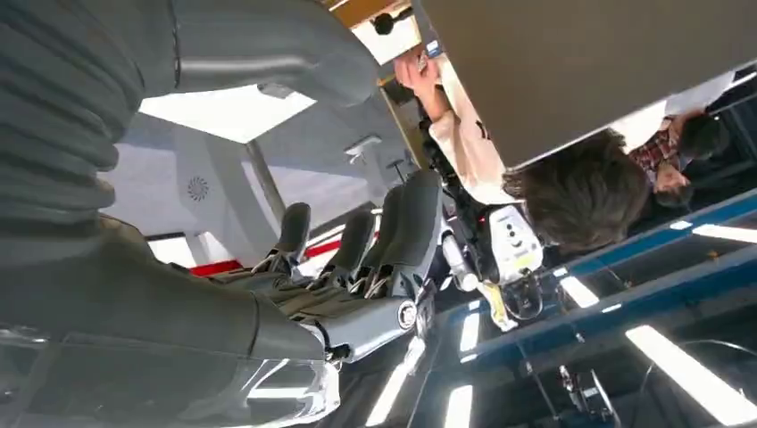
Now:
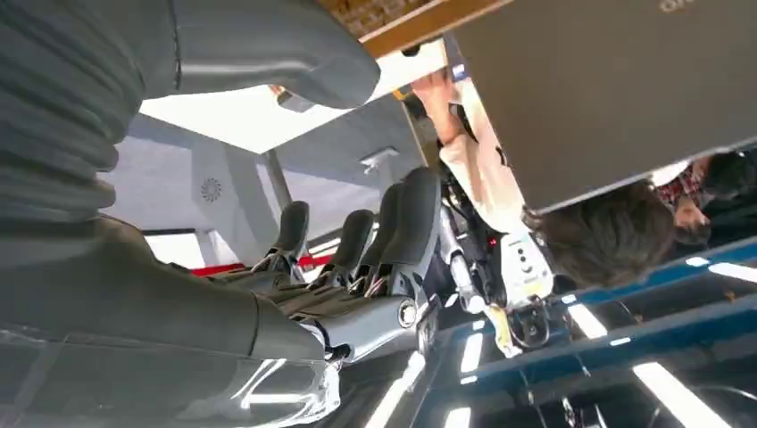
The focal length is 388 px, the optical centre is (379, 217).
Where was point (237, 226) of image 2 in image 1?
[227, 225]
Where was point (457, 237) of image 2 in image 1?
[447, 220]
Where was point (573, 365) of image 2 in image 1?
[567, 333]
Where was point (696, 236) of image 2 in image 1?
[679, 198]
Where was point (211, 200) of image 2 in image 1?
[198, 199]
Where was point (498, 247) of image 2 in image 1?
[487, 224]
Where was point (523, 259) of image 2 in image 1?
[512, 233]
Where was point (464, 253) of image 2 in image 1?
[454, 233]
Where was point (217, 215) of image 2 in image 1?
[206, 214]
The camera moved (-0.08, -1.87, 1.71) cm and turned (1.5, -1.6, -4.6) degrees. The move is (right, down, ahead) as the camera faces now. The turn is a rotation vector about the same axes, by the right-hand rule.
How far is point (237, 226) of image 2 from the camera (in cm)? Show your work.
Match in image 1: (227, 225)
Lens distortion: small
Corrected for the turn = (227, 225) rotated by (-1.5, 1.6, 4.6) degrees = (239, 223)
Parallax in y = 223 − 226 = -3 px, too small to triangulate
Depth ≈ 149.3 cm
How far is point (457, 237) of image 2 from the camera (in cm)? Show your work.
Match in image 1: (447, 220)
Lens distortion: small
Corrected for the turn = (447, 220) rotated by (-1.5, 1.6, 4.6) degrees = (457, 236)
Parallax in y = 236 − 237 = -1 px, too small to triangulate
Depth ≈ 204.1 cm
